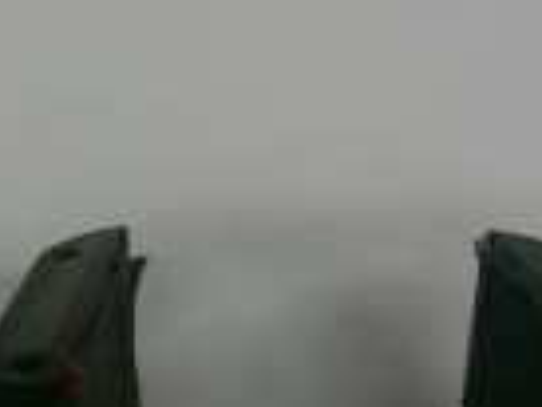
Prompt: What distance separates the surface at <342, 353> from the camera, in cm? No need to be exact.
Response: 14 centimeters.

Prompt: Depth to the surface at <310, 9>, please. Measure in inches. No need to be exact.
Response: 7 inches.

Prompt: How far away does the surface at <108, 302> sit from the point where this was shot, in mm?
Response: 93 millimeters.

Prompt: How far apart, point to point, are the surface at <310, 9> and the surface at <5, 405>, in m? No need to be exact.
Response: 0.13 meters.

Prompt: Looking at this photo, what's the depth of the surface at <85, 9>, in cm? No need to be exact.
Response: 18 centimeters.

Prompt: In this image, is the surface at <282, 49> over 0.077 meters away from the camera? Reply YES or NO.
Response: YES.

